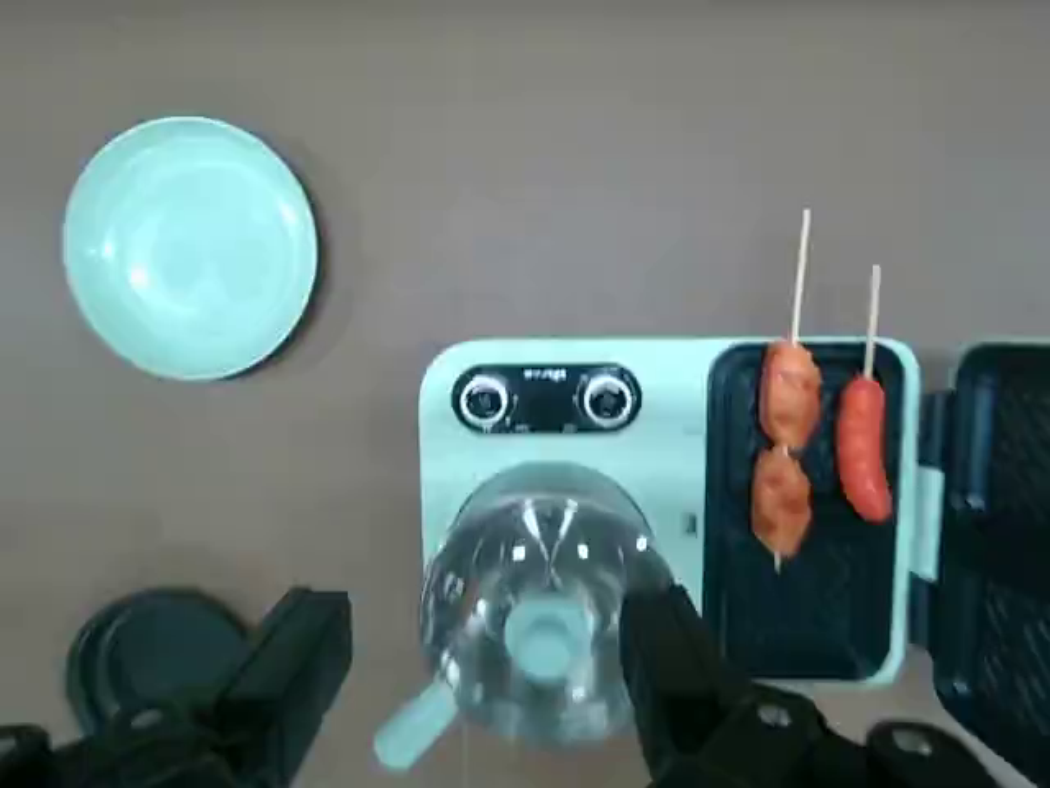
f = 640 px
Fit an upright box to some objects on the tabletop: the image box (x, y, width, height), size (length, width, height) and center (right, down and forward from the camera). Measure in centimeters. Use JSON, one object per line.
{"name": "mint green plate", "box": [64, 117, 254, 264], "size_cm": [19.5, 19.3, 2.1], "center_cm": [-26.0, -11.2, 50.0]}

